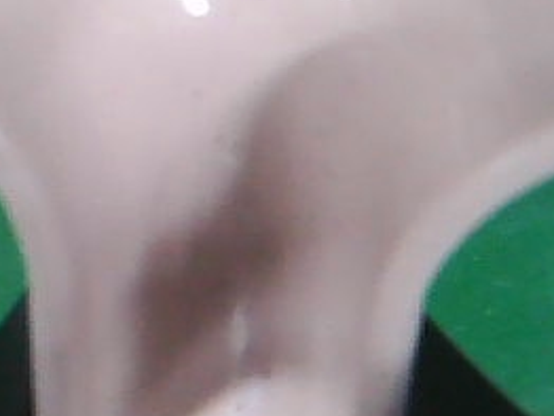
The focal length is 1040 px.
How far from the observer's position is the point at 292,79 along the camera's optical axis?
141 millimetres

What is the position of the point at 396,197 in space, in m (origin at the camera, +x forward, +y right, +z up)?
(0.162, 0.018, 0.002)

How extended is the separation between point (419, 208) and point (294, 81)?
0.04 m

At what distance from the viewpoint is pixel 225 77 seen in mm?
132

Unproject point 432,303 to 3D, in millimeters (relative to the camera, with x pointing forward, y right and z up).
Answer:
(214, 30, -18)

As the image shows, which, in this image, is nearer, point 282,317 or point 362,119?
point 282,317

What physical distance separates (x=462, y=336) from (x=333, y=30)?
0.324ft

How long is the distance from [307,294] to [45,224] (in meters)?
0.05

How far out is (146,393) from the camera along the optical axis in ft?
0.35

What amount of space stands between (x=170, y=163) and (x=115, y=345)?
0.074 feet

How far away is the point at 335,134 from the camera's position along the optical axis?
0.458ft

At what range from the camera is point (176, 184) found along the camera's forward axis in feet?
0.40

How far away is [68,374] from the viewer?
0.09m

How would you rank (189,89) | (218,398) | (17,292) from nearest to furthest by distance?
(218,398) < (189,89) < (17,292)

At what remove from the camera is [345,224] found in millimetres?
146

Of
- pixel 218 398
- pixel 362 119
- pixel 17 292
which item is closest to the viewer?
pixel 218 398

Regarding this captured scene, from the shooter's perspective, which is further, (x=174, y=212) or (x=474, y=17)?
(x=474, y=17)

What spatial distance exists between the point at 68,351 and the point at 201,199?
0.03 m

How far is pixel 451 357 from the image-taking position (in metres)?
0.10

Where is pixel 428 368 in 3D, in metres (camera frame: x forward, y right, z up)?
(0.095, 0.013, -0.014)

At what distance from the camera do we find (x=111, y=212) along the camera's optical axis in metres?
0.13

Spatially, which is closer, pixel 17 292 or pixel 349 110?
pixel 349 110

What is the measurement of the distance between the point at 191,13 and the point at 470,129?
0.156 ft
